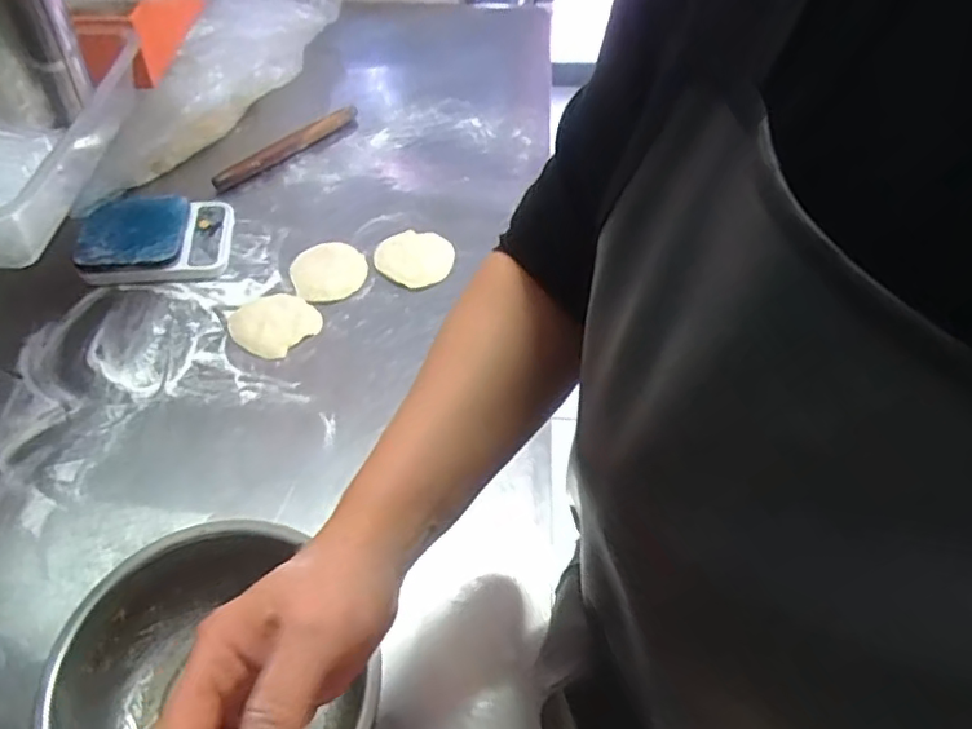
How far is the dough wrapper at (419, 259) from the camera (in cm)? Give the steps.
Endpoints: (371, 258), (455, 258)
Actual size ≈ 10.5 cm
Apparent size = 455 - 371 = 84 px
Focal length ≈ 720 px
Depth = focal length * actual size / apparent size = 720 * 10.5 / 84 = 90.0 cm
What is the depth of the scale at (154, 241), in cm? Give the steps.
Endpoints: (75, 243), (232, 237)
Actual size ≈ 19.9 cm
Apparent size = sqrt((232 - 75)^2 + (243 - 237)^2) = 157 px
Depth = focal length * actual size / apparent size = 720 * 19.9 / 157 = 91.3 cm
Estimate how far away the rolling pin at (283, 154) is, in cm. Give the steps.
Endpoints: (213, 186), (356, 111)
Actual size ≈ 23.7 cm
Apparent size = sqrt((356 - 213)^2 + (186 - 111)^2) = 161 px
Depth = focal length * actual size / apparent size = 720 * 23.7 / 161 = 106.0 cm
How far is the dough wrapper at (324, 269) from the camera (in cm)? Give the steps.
Endpoints: (288, 272), (368, 272)
Actual size ≈ 9.9 cm
Apparent size = 368 - 288 = 80 px
Depth = focal length * actual size / apparent size = 720 * 9.9 / 80 = 89.1 cm
